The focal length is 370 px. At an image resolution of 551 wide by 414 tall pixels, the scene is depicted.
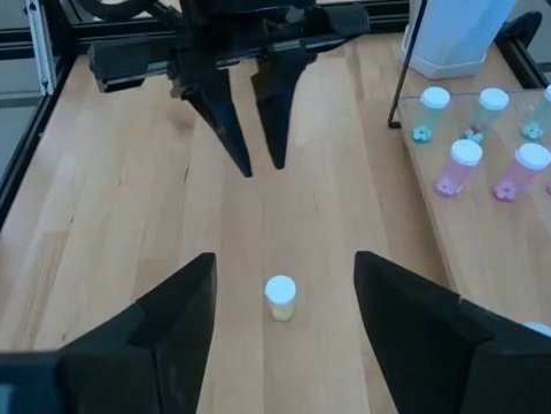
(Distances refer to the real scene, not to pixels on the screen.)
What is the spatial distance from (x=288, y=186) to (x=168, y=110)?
235mm

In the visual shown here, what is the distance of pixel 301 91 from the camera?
569mm

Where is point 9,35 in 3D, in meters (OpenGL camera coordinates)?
(-0.498, 0.322, -0.659)

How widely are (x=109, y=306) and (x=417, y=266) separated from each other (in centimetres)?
33.2

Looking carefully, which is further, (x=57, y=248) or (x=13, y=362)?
(x=57, y=248)

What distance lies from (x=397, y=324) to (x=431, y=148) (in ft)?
1.280

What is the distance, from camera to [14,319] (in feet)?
1.270

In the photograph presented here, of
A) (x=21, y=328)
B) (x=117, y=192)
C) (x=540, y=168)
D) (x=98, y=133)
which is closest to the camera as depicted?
(x=540, y=168)

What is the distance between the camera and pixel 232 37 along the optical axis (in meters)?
0.228

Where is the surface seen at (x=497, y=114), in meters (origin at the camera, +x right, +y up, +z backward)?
(0.233, 0.097, -0.397)

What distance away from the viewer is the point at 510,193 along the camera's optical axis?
38.2cm

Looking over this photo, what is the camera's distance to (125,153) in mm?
514

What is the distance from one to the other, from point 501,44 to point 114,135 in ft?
2.019

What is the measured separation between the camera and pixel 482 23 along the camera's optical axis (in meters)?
0.490

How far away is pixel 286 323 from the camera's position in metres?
0.375

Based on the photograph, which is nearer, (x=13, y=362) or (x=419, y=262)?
(x=13, y=362)

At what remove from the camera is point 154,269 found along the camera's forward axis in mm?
414

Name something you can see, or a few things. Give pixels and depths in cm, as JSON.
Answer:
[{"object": "shelf floor", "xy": [488, 230], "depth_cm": 37.3}]
